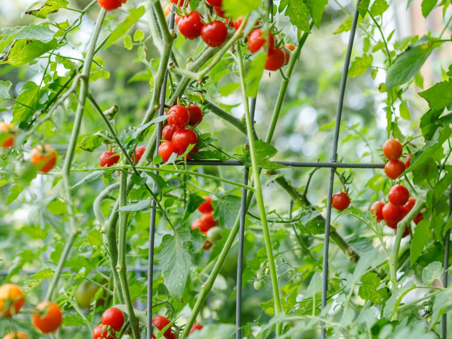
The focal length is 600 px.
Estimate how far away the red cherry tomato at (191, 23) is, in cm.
84.4
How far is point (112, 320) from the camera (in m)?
0.903
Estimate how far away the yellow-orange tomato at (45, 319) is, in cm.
58.7
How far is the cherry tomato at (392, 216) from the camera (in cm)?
106.2
